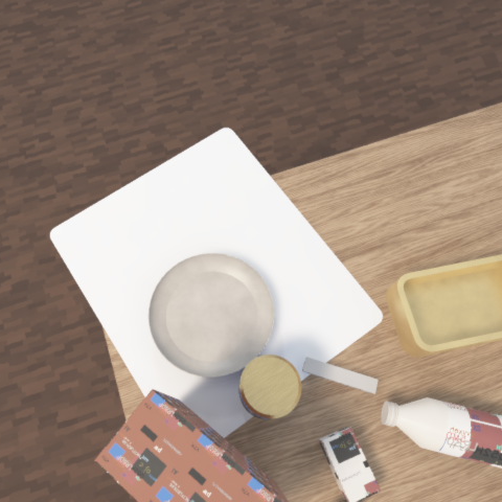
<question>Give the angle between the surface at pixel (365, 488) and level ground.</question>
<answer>0°.</answer>
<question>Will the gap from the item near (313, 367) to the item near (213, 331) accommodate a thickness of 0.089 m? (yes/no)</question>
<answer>No.</answer>
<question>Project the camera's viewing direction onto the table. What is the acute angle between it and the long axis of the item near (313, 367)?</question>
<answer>78°.</answer>
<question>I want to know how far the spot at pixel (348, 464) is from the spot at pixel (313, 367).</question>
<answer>0.130 m.</answer>
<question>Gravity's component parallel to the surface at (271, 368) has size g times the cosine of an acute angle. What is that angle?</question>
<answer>90°.</answer>
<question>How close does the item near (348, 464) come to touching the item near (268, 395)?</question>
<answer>0.057 m.</answer>
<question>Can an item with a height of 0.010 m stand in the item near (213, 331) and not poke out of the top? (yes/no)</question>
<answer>Yes.</answer>
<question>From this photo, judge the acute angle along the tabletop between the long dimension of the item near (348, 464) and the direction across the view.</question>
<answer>67°.</answer>
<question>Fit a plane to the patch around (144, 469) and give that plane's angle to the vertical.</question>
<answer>90°.</answer>
